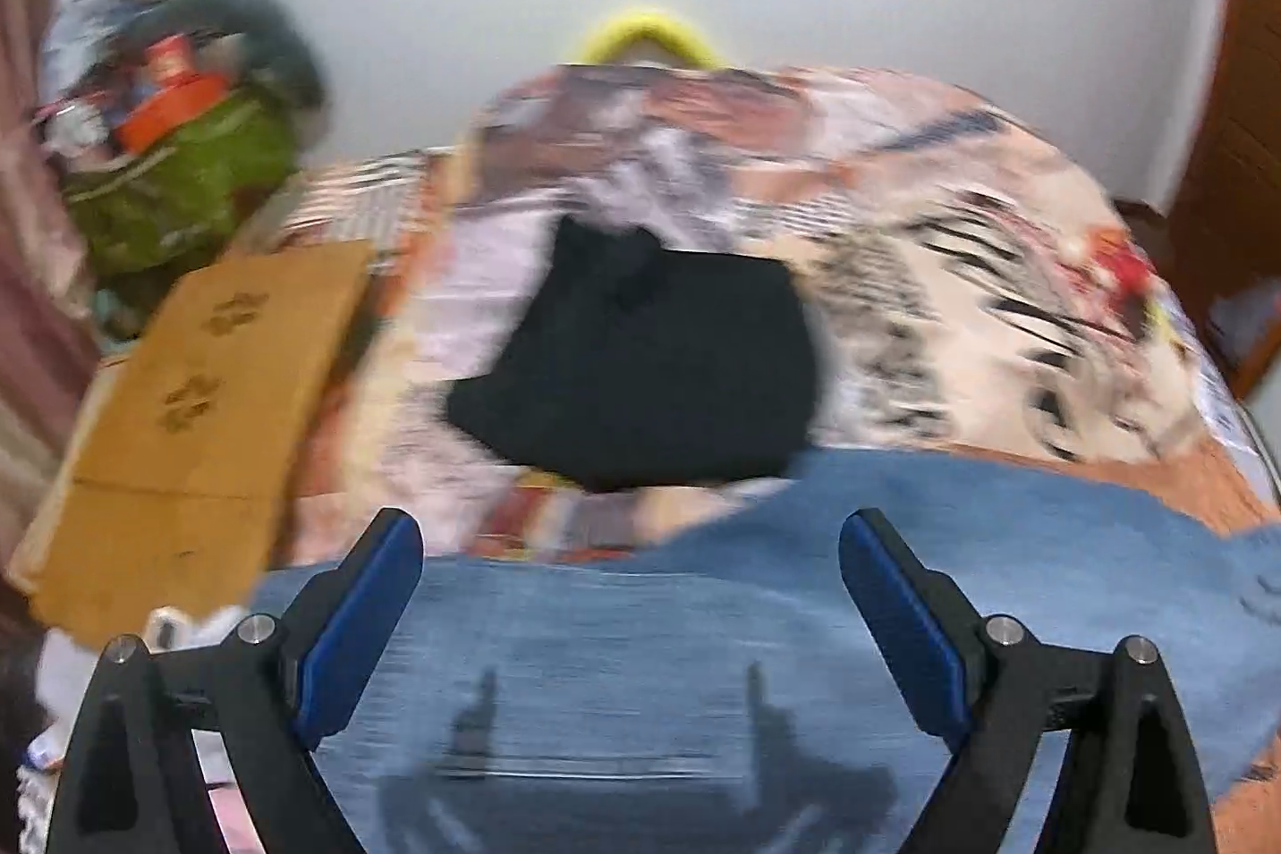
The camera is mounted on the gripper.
right or left: where does the black garment at (645, 367) have to go to get to the cardboard box at (173, 508)?
Answer:
left
In the picture, does the path from the black garment at (645, 367) to the cardboard box at (173, 508) go down or up?
Answer:
down
if the fingers only open to 50 centimeters, is the black garment at (645, 367) too wide for them? (Y/N)
Answer:
N
